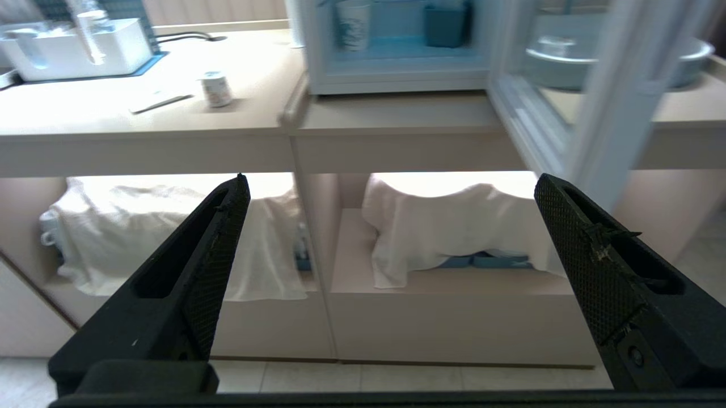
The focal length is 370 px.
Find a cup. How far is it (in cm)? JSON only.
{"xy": [216, 89], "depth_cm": 71.8}
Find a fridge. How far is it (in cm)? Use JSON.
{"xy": [397, 45], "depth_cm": 79.9}
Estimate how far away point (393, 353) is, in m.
1.172
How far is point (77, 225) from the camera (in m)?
1.013
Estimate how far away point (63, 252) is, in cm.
105.6
